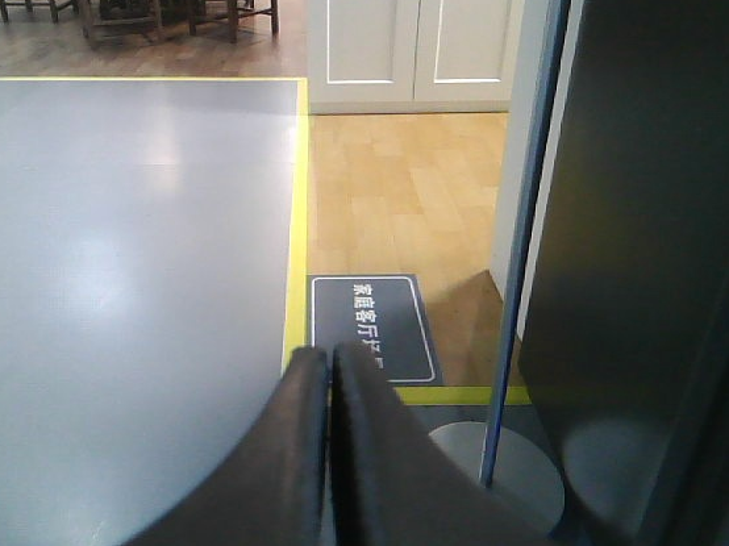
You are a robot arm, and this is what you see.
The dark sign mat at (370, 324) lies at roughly 1603 millimetres from the camera.
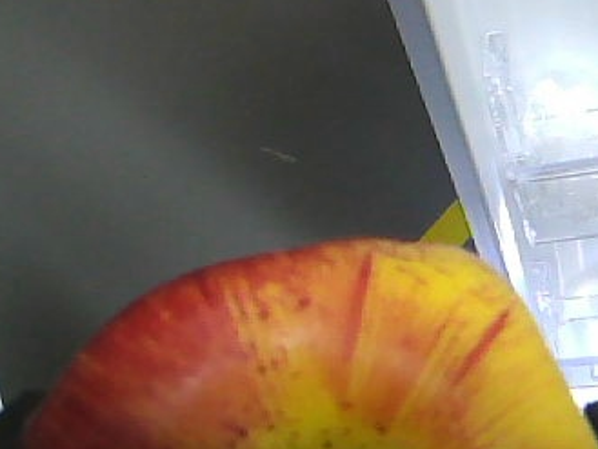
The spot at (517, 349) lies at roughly 94 millimetres from the camera.
